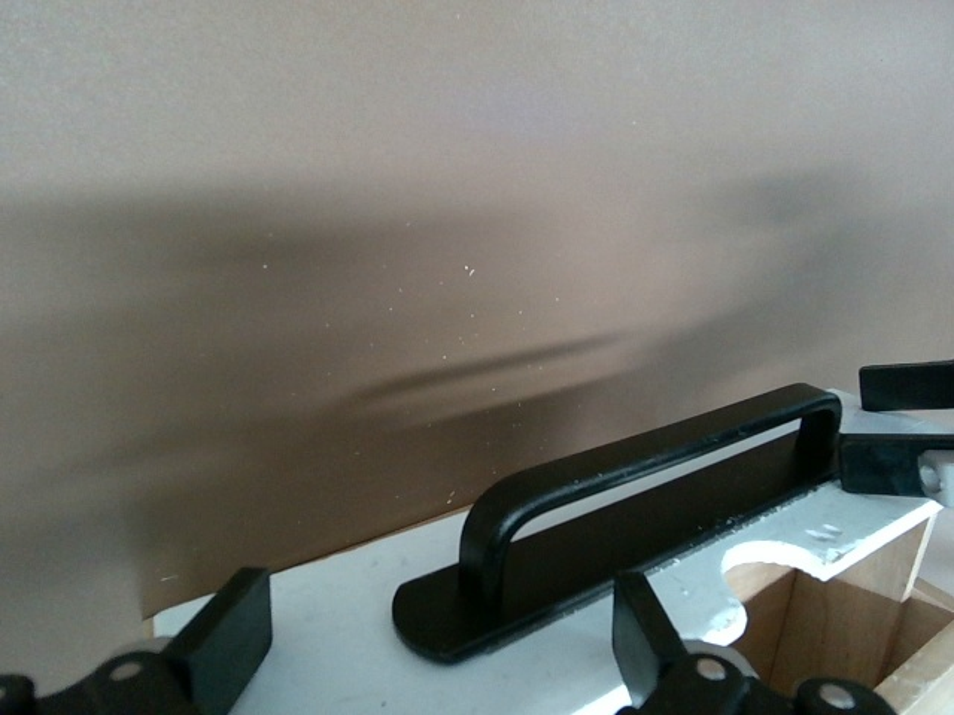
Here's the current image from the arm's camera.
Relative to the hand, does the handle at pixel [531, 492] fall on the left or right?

right

